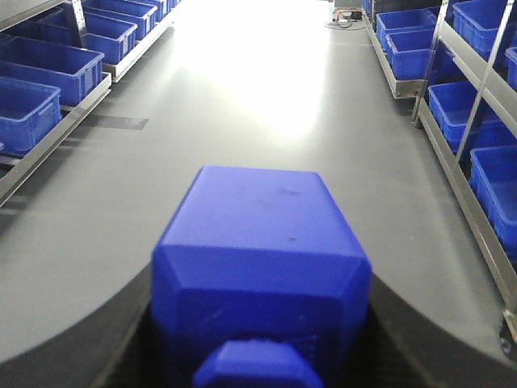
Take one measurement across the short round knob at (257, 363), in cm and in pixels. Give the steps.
Real span ≈ 1.9 cm
Edges: (203, 363), (308, 363)
Span in pixels = 308 - 203 = 105 px
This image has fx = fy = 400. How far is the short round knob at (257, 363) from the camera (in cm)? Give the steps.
Distance from the camera = focal length * real span / span in pixels = 400 * 1.9 / 105 = 7.2 cm
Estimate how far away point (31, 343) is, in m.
1.201
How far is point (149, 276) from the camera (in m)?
0.100
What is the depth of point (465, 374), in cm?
6.8
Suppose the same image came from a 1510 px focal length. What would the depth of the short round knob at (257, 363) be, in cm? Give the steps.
Distance from the camera = focal length * real span / span in pixels = 1510 * 1.9 / 105 = 27.3 cm
